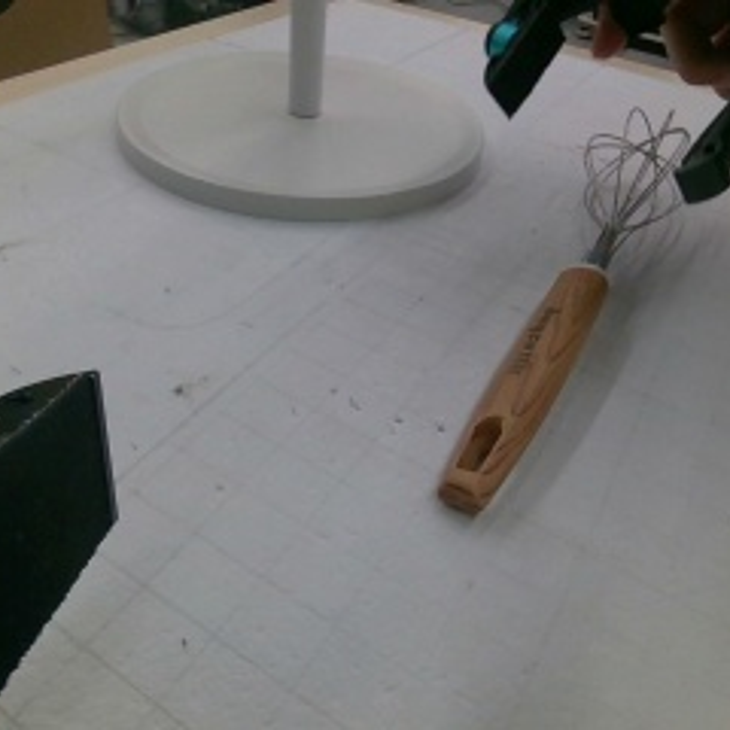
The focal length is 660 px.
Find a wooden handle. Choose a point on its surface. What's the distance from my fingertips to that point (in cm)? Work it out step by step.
Where the fingertips would meet: pixel (418, 409), depth: about 11.4 cm
Wooden handle: pixel (530, 378), depth: about 21.9 cm
Ahead = object depth - fingertip depth = 21.9 - 11.4 = 10.5 cm
Right of the fingertips: about 4.6 cm
Down from the fingertips: about -0.3 cm
Total distance = sqrt(ahead^2 + right^2 + down^2) = sqrt(10.5^2 + 4.6^2 + (-0.3)^2) = 11.5 cm
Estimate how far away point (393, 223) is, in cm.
32.5
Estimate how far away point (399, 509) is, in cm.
19.9
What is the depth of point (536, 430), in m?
0.212
